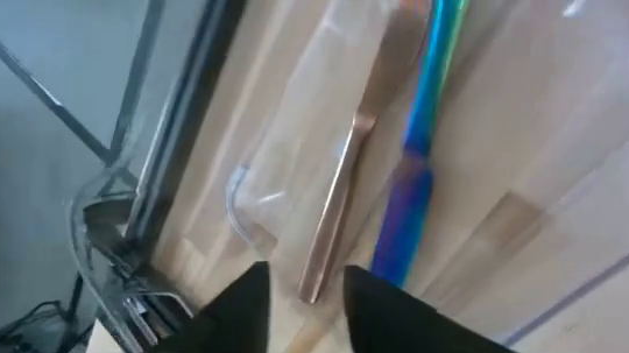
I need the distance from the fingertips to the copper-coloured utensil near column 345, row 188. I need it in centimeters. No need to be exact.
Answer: 11 cm away.
